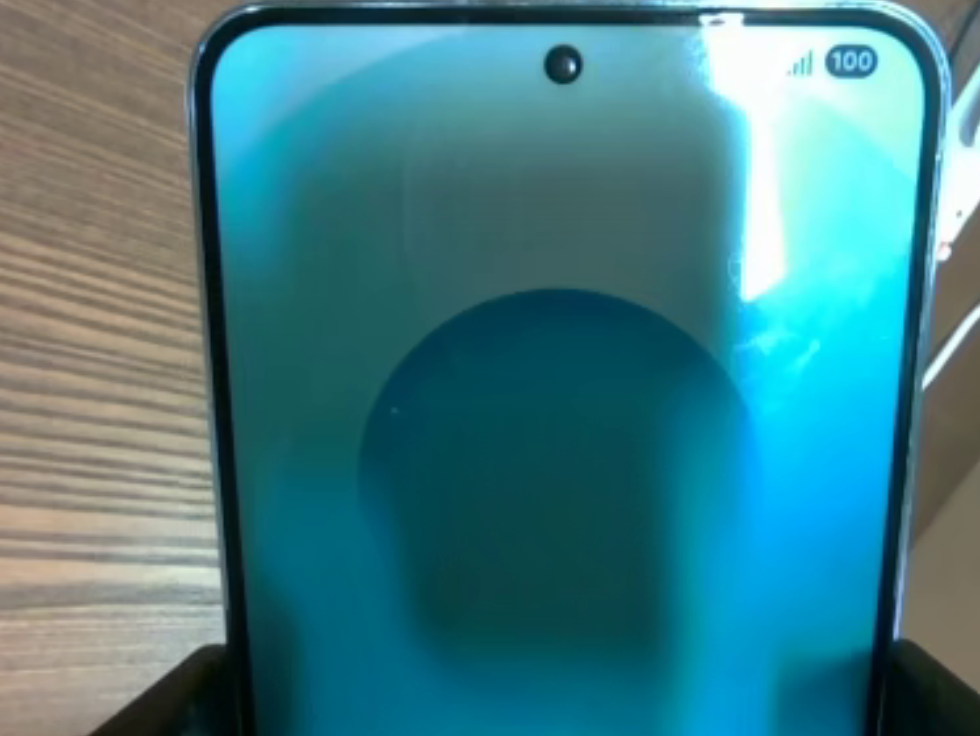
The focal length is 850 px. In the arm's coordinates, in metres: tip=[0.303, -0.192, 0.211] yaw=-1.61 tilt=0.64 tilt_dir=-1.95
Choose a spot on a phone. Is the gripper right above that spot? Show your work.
Phone: pixel (566, 208)
Spot straight below the gripper: (550, 692)
Offset right in the image ≈ 0.011 m
Offset up in the image ≈ 0.050 m
Image right, in the arm's axes = (cos(yaw), sin(yaw)) = (cos(-1.61), sin(-1.61)) = (-0.039, -0.999)
Image up, in the arm's axes = (-sin(yaw), cos(yaw)) = (0.999, -0.039)
Move = offset right · image right + offset up · image up = 0.011 · (-0.039, -0.999) + 0.050 · (0.999, -0.039) = (0.050, -0.013) m
Goal = tip + move = (0.303, -0.192) + (0.050, -0.013) = (0.353, -0.205) m
Distance to move = √(0.050² + (-0.013)²) = 0.052 m
Lined up (within 0.02 m)? 0.052 ≥ 0.02, so no
